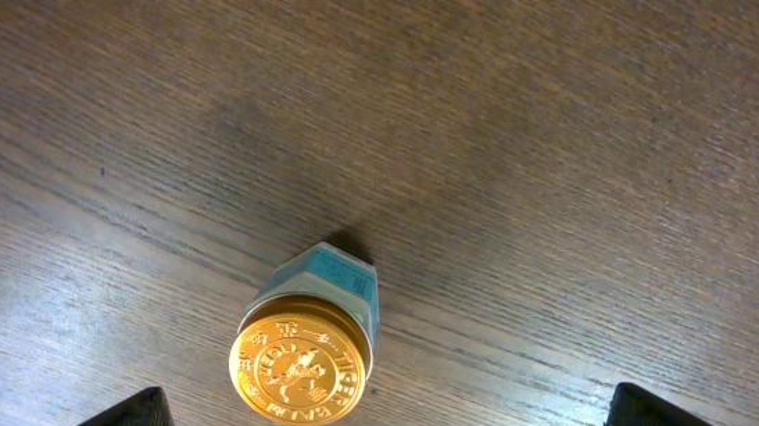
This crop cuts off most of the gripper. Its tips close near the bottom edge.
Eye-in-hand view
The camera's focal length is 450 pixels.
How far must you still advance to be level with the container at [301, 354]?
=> roughly 27 millimetres
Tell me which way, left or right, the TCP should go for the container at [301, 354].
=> left
